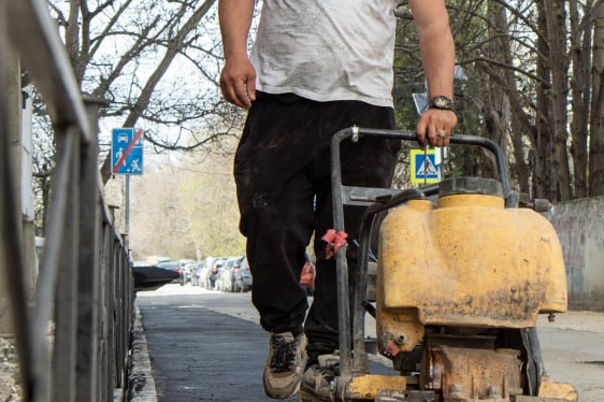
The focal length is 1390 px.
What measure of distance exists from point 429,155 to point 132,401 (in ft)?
49.5

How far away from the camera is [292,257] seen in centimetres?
580

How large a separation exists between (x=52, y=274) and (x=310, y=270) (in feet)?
41.3

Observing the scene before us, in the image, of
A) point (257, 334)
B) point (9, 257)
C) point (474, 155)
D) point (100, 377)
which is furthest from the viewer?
point (474, 155)

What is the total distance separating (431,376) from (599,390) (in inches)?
141

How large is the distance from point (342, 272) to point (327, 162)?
0.68m

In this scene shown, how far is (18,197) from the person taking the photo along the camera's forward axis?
5.07ft

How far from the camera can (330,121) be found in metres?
5.65

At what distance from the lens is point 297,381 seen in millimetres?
5830

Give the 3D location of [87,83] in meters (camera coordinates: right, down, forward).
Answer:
(-4.35, -2.40, 28.90)

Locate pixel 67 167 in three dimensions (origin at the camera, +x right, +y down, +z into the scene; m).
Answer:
(-0.40, -0.06, 2.43)

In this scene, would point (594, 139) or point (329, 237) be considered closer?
point (329, 237)

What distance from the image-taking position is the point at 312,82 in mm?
5611

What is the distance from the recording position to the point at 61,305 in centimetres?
233

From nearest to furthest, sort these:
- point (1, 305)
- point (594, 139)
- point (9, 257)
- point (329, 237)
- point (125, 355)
point (9, 257) < point (1, 305) < point (329, 237) < point (125, 355) < point (594, 139)

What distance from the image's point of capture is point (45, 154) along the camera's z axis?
19666 millimetres

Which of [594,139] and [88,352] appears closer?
[88,352]

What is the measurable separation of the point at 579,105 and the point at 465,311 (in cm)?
2305

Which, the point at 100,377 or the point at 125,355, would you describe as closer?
the point at 100,377

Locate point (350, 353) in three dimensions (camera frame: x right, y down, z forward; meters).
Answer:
(0.18, 0.56, 5.09)

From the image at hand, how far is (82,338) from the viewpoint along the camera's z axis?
8.14 feet

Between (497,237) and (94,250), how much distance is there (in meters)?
2.21

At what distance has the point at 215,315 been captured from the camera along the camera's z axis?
2019cm
